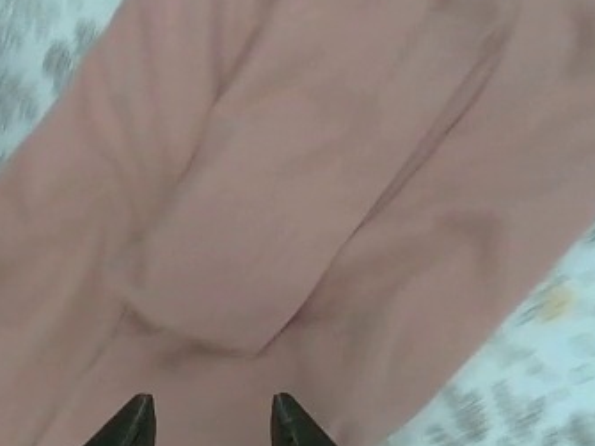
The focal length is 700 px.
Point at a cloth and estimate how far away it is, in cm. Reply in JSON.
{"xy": [352, 109], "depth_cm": 29.6}
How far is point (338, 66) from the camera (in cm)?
29.8
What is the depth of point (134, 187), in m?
0.309
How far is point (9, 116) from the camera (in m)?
0.323
